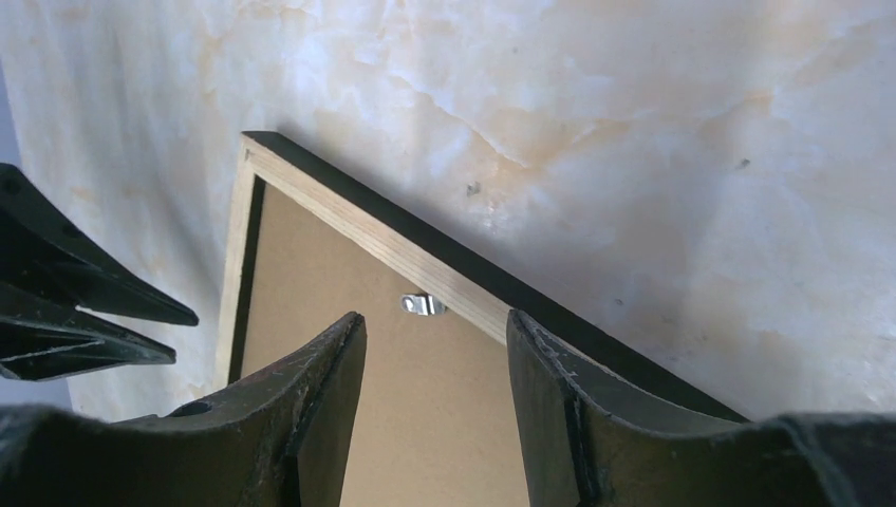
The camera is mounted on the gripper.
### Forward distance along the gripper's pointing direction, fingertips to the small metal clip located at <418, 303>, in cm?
2.8cm

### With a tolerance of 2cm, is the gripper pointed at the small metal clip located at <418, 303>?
nope

